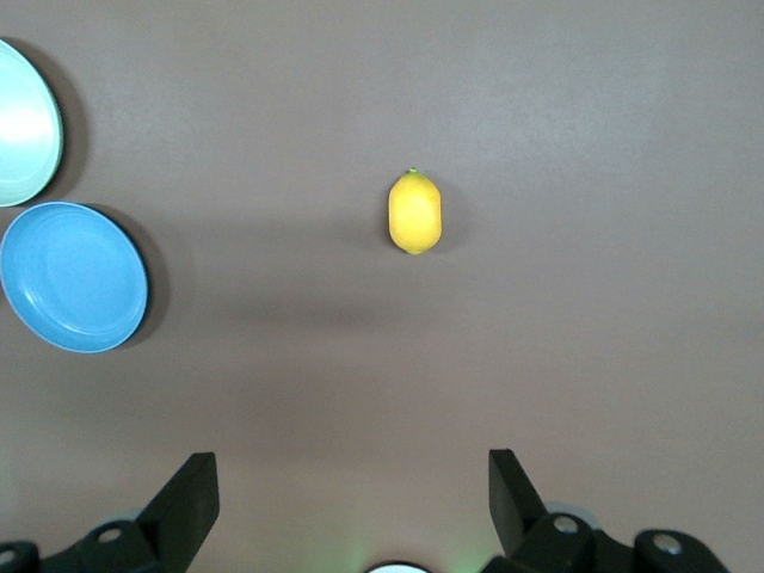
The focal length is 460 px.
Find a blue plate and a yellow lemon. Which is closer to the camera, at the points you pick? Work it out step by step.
Blue plate: pixel (71, 277), depth ≈ 60.7 cm
Yellow lemon: pixel (416, 211), depth ≈ 47.2 cm
Compare the depths: 47.2 < 60.7
Closer: yellow lemon
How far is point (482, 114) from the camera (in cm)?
50.2
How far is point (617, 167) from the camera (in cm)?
50.0
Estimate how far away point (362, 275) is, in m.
0.566
